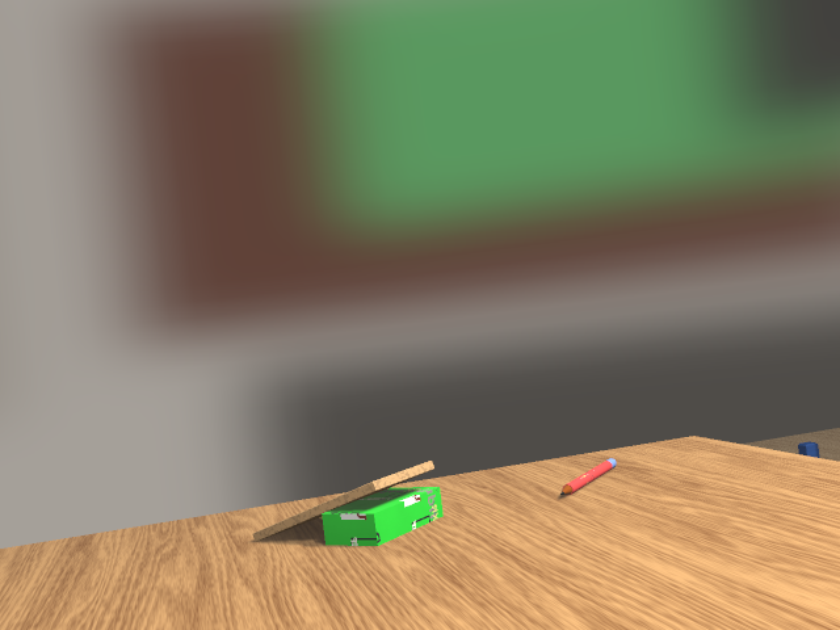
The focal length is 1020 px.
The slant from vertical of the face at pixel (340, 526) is 0°.
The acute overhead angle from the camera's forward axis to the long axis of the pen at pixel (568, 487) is 28°.
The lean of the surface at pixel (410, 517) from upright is 0°.
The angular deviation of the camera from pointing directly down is 90°.
